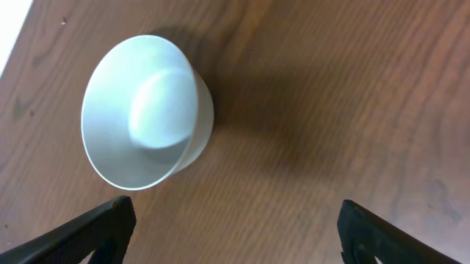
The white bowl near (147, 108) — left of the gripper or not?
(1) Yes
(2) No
(1)
